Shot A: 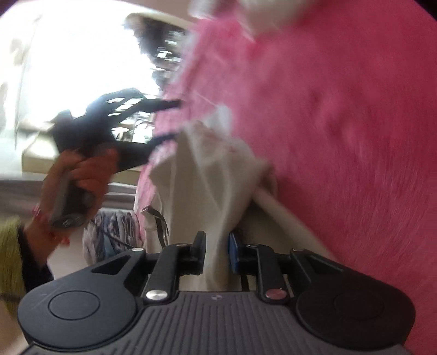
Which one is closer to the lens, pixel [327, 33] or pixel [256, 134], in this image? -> Pixel [327, 33].
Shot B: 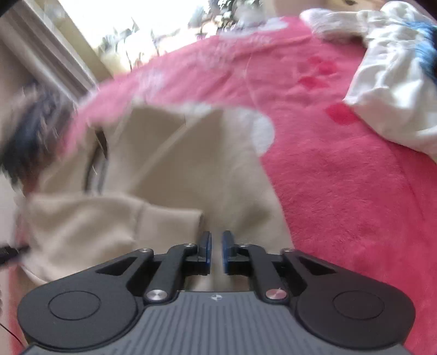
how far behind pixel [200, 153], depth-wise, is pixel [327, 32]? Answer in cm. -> 7.9 cm.
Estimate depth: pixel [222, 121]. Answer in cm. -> 21.1 cm.
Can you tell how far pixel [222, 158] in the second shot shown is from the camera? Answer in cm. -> 19.5 cm.
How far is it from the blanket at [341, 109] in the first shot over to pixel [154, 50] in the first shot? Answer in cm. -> 197.2 cm.
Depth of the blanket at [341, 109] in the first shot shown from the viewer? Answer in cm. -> 12.2 cm.
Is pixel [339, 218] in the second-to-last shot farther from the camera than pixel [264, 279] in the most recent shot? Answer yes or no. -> Yes.
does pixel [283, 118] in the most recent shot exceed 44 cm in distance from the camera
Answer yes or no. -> No.
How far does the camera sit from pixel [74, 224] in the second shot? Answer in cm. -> 22.9 cm.
